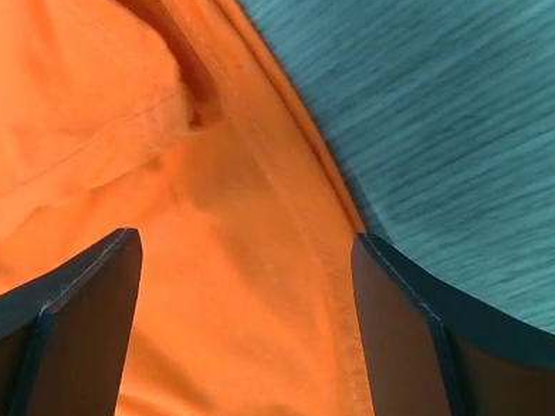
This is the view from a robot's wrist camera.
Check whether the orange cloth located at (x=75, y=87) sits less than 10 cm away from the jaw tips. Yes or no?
yes
